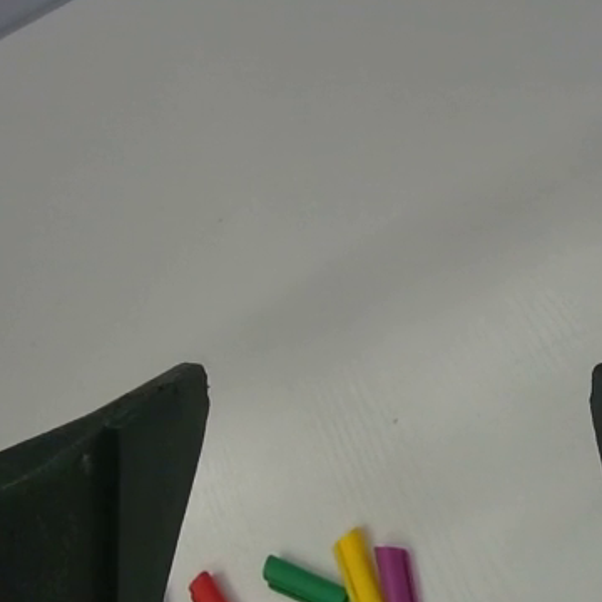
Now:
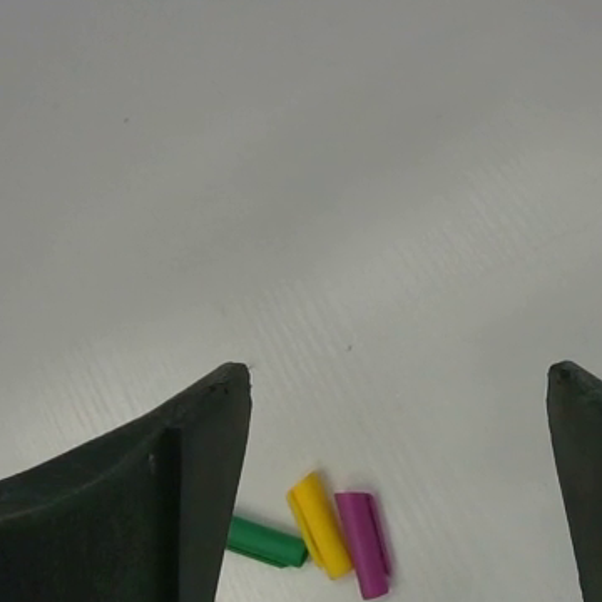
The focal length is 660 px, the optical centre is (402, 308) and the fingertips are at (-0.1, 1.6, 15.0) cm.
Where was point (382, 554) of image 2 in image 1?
out of view
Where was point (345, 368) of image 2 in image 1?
[390, 438]
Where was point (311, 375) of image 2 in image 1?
[360, 442]
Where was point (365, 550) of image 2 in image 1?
[398, 600]
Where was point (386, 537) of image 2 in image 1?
[418, 589]
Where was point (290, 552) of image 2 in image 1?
[333, 598]
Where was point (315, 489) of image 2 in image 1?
[358, 542]
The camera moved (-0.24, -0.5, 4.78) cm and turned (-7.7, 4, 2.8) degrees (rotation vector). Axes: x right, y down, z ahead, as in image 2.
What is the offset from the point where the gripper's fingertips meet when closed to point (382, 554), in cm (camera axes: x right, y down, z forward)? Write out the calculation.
Same point in image 1: out of view, so can't triangulate
Estimated depth ≈ 26.1 cm
Right of the camera = (x - centre x) * depth / focal length = (382 - 402) * 26.1 / 660 = -0.8 cm
Down from the camera = (y - centre y) * depth / focal length = (554 - 308) * 26.1 / 660 = 9.7 cm
Offset = (right, down, depth) - fingertips = (-0.8, 9.7, 26.1) - (-0.1, 1.6, 15.0) = (-0.7, 8.1, 11.1) cm
Is that point where the fingertips would close? no
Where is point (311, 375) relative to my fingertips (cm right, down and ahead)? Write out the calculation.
Same point in image 1: (360, 442)
Lens distortion: small
Without the rotation = (360, 442) rotated by (7.7, -4, -2.8) degrees = (319, 355)
Shift in y = 355 - 375 = -20 px
Pixels from centre = 355 - 308 = 47 px
Depth = (focal length * move down - pixels from centre * move ahead) / shift = (660 * (-0.5) - 47 * 4.78) / (-20) = (-330 - 224.66) / (-20) = -554.66 / (-20) = 27.7 cm
Right of the camera = (x - centre x) * depth / focal length = (311 - 402) * 27.7 / 660 = -3.8 cm
Down from the camera = (y - centre y) * depth / focal length = (375 - 308) * 27.7 / 660 = 2.8 cm
Offset = (right, down, depth) - fingertips = (-3.8, 2.8, 27.7) - (-0.1, 1.6, 15.0) = (-3.7, 1.2, 12.7) cm
Is that point where the fingertips would close? no
